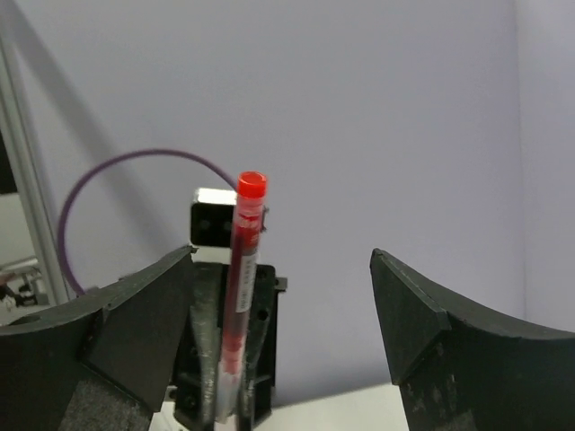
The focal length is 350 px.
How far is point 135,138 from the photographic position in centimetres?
66.0

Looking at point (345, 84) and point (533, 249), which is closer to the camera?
point (345, 84)

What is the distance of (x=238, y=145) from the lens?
69.3 centimetres

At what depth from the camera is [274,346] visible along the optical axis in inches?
9.99

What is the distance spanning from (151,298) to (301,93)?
65.1 cm

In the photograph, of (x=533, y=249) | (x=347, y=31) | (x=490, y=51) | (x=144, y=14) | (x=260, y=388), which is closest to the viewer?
(x=260, y=388)

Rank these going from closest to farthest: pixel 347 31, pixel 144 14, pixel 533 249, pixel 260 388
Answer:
pixel 260 388 < pixel 144 14 < pixel 347 31 < pixel 533 249

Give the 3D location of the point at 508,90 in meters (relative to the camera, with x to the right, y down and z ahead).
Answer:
(0.473, -0.272, 0.772)

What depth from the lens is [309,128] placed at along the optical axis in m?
0.71

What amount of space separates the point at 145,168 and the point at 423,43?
616mm

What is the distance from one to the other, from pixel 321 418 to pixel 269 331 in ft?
1.86

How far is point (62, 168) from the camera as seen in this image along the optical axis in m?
0.65

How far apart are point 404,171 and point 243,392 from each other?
662mm

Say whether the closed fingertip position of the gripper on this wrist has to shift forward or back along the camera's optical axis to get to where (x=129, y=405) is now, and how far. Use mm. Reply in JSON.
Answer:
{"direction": "back", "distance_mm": 57}

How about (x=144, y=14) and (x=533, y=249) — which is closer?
(x=144, y=14)

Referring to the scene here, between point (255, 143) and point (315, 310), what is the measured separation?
1.248ft

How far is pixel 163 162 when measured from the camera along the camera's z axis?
67.4 centimetres

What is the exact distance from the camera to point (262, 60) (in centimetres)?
67.7

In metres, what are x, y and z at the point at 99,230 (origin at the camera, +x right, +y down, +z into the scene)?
(-0.378, 0.033, 0.675)

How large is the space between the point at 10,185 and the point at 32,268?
0.20 meters

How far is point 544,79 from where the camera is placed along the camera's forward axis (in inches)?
28.08

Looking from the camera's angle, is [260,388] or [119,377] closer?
[119,377]

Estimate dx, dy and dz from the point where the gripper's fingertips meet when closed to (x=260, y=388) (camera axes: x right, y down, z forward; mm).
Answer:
(-18, 98, 86)

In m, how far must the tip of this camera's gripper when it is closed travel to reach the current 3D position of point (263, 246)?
0.59

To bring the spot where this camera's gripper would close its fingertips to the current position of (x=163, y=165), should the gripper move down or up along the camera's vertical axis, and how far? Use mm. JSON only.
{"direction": "up", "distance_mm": 110}

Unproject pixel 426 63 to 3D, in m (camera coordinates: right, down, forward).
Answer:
(0.274, -0.313, 0.732)

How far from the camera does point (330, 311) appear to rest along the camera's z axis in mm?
780
